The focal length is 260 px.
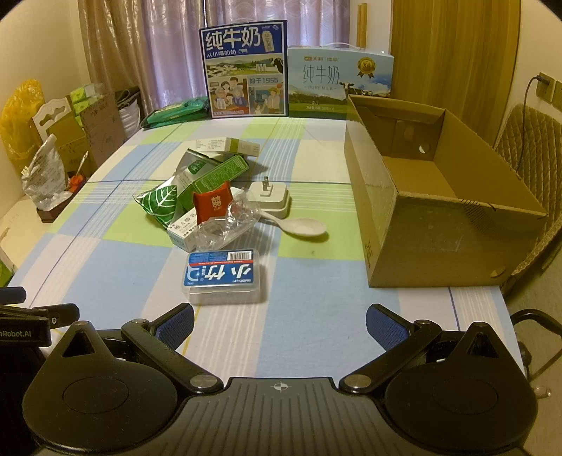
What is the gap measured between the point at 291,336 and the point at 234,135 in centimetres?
50.2

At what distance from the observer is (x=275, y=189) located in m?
0.386

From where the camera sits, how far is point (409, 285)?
279 mm

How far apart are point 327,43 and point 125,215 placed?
1434 mm

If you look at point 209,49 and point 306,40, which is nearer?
point 209,49

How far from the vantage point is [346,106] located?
0.617 meters

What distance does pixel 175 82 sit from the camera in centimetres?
141.3

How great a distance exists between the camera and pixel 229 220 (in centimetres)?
31.1

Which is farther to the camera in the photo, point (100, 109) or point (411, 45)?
point (100, 109)

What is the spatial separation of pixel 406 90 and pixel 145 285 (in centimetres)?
86.6

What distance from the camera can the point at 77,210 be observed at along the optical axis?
0.428 metres

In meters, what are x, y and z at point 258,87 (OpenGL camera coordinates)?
(-0.054, 0.411, -0.612)

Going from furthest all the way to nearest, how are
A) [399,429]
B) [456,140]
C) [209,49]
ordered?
1. [209,49]
2. [456,140]
3. [399,429]

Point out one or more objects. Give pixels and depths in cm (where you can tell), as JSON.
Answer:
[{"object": "green carton", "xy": [218, 175], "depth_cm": 38.1}, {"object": "crumpled clear wrapper", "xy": [228, 223]}, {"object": "white plug adapter", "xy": [269, 196], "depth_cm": 37.2}, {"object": "red packet", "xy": [211, 205], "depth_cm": 32.8}, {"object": "leaf-print pouch", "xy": [158, 203], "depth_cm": 37.1}]

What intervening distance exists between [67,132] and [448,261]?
1511 millimetres

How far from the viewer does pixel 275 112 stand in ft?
2.170

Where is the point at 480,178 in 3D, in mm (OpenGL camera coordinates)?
(323, 102, -322)

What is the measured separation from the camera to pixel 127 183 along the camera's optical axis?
479 mm
